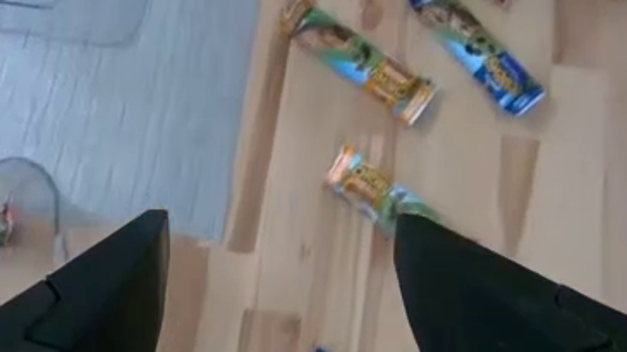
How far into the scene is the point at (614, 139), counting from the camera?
50 centimetres
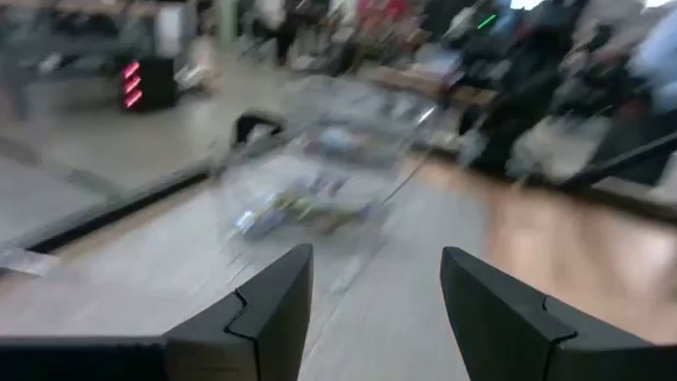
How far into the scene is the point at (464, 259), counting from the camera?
9 centimetres
